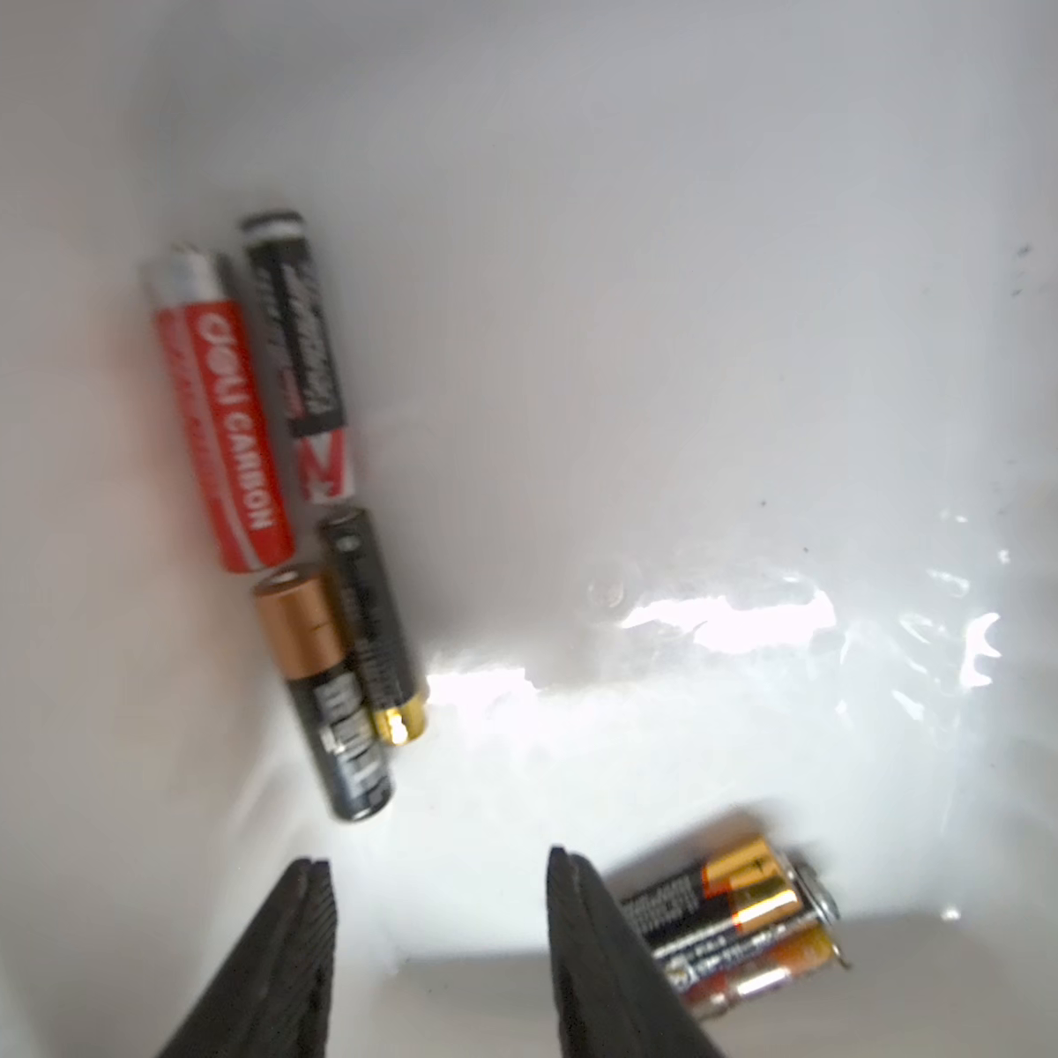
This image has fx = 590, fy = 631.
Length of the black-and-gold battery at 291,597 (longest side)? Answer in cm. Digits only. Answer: 4.7
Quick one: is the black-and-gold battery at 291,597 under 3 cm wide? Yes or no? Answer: yes
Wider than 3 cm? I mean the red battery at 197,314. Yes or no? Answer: no
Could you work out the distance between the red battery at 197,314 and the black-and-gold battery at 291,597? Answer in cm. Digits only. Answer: 4.3
